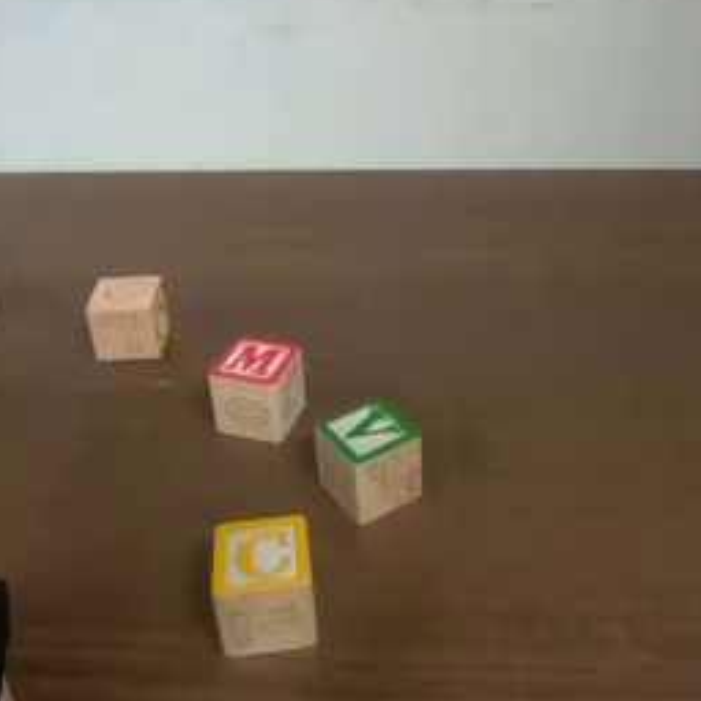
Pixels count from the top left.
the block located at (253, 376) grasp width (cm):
3.8
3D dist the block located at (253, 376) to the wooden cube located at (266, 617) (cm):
11.0
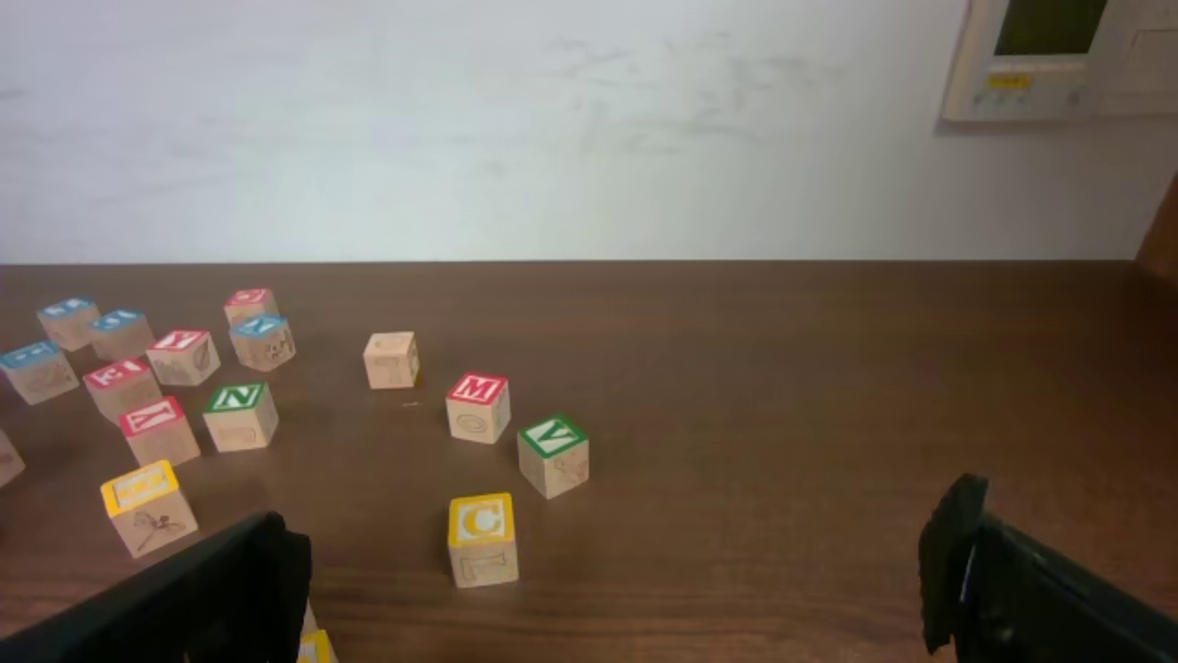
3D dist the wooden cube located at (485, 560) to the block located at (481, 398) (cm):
11.1
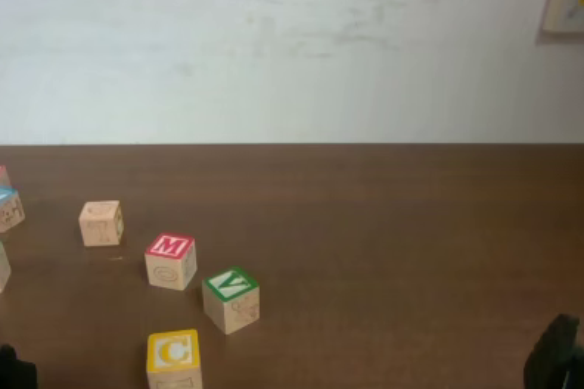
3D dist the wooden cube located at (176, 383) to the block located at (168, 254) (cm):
11.1
